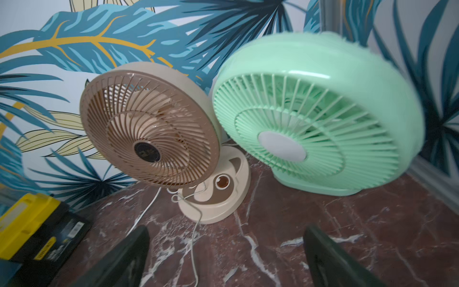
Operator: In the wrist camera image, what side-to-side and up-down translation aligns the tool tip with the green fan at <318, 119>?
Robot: Right 77 mm, then up 43 mm
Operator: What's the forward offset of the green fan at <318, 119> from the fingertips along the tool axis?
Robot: 67 mm
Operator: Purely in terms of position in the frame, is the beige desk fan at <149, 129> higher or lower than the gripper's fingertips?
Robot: Higher
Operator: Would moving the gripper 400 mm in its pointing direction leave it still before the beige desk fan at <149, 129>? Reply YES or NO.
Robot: NO
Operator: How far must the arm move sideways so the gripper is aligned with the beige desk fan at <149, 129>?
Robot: Left 121 mm
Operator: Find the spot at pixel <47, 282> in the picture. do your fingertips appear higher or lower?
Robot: Higher
